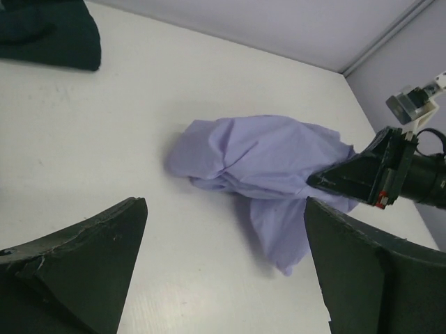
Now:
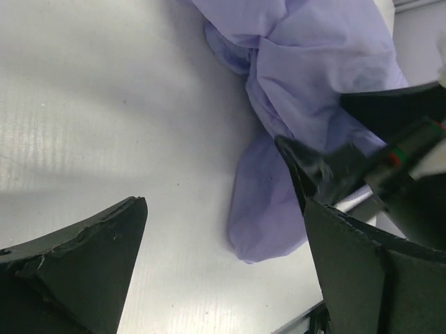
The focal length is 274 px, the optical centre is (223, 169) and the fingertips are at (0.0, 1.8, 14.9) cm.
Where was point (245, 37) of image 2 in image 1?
[216, 173]
